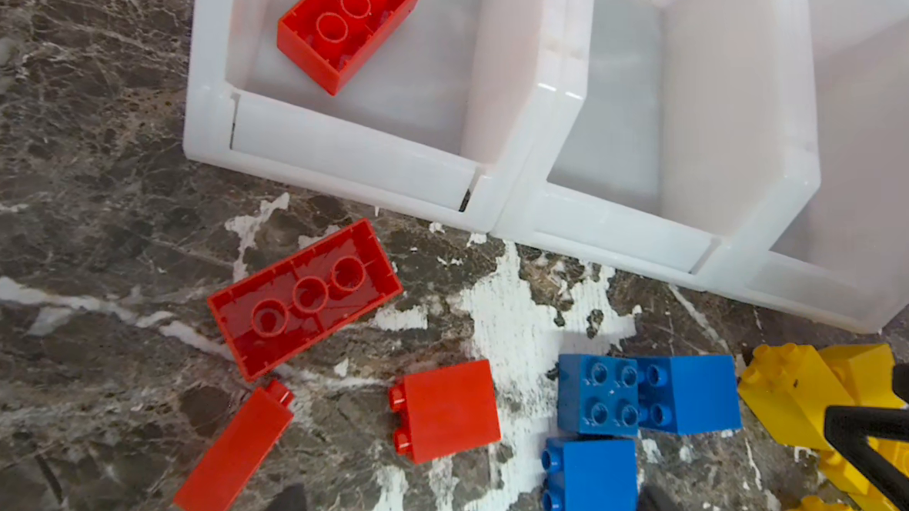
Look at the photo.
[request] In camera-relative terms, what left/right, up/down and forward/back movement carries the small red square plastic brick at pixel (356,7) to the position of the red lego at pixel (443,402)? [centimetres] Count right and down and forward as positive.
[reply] (4.0, 15.8, -2.2)
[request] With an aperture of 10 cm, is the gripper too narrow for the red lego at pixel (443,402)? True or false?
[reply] false
